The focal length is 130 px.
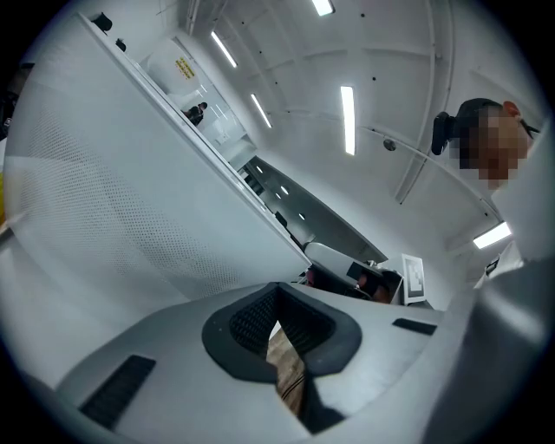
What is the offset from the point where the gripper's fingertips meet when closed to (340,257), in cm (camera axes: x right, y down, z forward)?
(6.6, -0.8, 3.1)

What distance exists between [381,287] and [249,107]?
596.9 cm

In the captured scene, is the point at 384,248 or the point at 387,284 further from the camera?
the point at 384,248

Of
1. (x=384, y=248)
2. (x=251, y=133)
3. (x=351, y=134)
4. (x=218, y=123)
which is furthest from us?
(x=251, y=133)

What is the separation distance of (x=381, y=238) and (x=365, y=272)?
3189mm

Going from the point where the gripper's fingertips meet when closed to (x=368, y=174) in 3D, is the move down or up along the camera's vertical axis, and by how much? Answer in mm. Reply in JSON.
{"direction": "up", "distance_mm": 1242}

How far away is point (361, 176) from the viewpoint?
3037 mm

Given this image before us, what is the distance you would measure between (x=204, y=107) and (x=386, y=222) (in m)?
5.235

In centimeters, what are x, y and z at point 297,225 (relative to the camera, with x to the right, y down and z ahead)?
(85.5, 26.2, 548.3)

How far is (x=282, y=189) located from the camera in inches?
228.31

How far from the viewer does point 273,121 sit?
4642 millimetres

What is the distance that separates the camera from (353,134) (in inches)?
67.34

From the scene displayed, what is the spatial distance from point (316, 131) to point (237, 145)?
3.218 metres

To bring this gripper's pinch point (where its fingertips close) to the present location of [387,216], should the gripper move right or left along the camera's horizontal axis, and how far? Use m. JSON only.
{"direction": "right", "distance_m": 2.547}

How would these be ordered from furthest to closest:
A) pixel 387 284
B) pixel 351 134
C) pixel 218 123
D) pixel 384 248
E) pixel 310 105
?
1. pixel 218 123
2. pixel 310 105
3. pixel 384 248
4. pixel 351 134
5. pixel 387 284

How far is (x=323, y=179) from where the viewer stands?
353.1 centimetres

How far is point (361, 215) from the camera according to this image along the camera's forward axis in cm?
279.4

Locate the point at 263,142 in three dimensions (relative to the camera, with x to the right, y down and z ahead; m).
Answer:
(-0.606, -3.445, 5.335)

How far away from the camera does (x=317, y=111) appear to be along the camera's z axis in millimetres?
2851

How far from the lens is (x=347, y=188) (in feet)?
10.349

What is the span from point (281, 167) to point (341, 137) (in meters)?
2.176

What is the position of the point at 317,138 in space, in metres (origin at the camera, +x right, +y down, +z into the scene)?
(1.262, -2.512, 3.559)

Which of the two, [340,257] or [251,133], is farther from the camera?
[251,133]

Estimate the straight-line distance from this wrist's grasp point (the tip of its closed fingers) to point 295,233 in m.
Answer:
5.407

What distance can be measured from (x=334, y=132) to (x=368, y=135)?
3.172 feet

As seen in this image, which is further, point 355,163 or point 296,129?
point 296,129

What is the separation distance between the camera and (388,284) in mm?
127
